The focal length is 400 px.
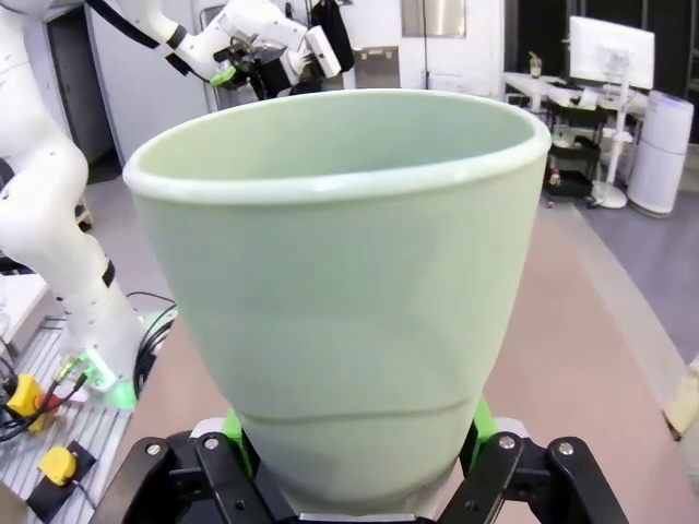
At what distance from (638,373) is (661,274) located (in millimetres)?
1924

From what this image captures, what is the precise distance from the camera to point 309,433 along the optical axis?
86mm

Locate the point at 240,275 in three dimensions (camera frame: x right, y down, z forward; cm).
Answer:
(-1.7, 0.0, 6.0)

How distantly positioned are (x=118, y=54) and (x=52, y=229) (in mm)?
3726

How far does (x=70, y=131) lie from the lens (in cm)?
352.5

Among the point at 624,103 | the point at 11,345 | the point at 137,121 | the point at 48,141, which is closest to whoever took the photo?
the point at 48,141

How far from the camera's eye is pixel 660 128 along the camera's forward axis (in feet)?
6.003

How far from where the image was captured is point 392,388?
0.247ft

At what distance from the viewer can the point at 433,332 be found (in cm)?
6.8

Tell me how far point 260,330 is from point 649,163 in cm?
287.0

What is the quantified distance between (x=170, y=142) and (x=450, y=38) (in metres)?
3.798

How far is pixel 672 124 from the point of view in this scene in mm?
1755

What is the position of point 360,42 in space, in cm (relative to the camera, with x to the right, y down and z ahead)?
(8.4, -209.7, 312.5)

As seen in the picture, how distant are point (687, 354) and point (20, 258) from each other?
2171 millimetres

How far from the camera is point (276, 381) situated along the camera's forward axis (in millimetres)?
76

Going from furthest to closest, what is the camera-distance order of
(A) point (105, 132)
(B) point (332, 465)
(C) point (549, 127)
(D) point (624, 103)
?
(A) point (105, 132) → (C) point (549, 127) → (D) point (624, 103) → (B) point (332, 465)

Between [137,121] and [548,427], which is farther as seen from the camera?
[137,121]

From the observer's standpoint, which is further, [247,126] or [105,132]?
[105,132]

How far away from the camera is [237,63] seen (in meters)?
0.436

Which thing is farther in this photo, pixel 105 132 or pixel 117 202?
pixel 105 132

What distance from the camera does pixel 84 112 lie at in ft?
12.028

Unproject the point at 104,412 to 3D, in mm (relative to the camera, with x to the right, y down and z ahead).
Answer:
(-417, 228, 553)

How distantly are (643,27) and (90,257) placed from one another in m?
4.589
